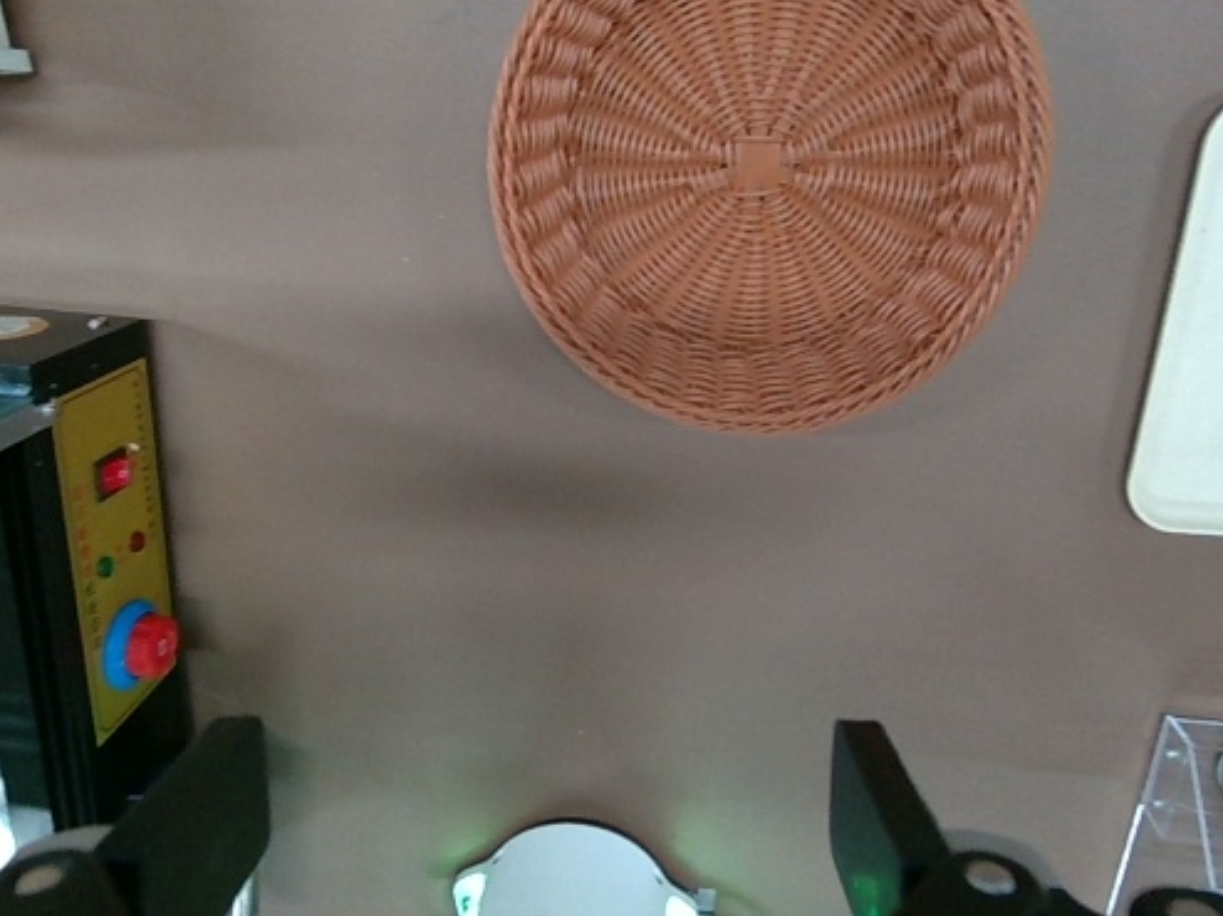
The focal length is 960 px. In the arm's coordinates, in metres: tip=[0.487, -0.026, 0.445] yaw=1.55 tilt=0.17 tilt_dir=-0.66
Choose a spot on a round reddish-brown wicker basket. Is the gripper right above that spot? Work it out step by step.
Round reddish-brown wicker basket: pixel (773, 129)
Spot straight below the gripper: (676, 297)
Gap right in the picture ~ 0.055 m
Gap up in the picture ~ 0.095 m
Picture right, in the arm's axes = (cos(yaw), sin(yaw)) = (cos(1.55), sin(1.55)) = (0.021, 1.000)
Picture up, in the arm's axes = (-sin(yaw), cos(yaw)) = (-1.000, 0.021)
Move = gap right * picture right + gap up * picture up = 0.055 * (0.021, 1.000) + 0.095 * (-1.000, 0.021) = (-0.094, 0.057) m
Target = tip + move = (0.487, -0.026) + (-0.094, 0.057) = (0.393, 0.031) m
Distance to move = sqrt((-0.094)**2 + 0.057**2) = 0.110 m
Lined up (within 0.02 m)? 0.110 >= 0.02, so no
